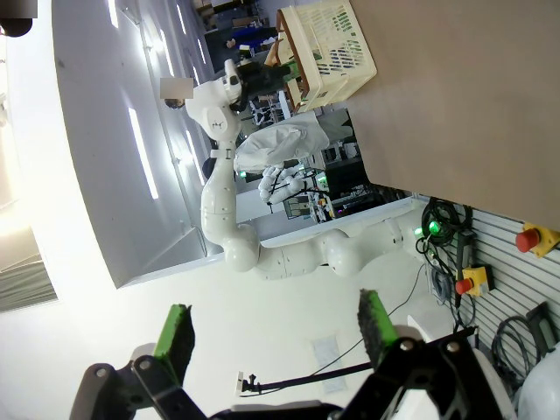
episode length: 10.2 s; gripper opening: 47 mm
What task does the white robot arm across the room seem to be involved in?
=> It seems to be reaching its gripper to a plastic crate at the table, perhaps to handle it or its contents.
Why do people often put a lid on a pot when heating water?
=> A lid traps heat and steam, so the water boils sooner.
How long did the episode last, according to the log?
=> 10.2 s
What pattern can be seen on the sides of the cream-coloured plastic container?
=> Its sides have a grid-like pattern of open slots.
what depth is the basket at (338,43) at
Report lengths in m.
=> I'd say 0.74 meters.
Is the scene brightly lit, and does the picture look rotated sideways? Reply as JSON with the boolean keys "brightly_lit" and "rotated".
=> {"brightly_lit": true, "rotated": true}
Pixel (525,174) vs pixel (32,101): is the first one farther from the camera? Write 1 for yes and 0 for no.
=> 0
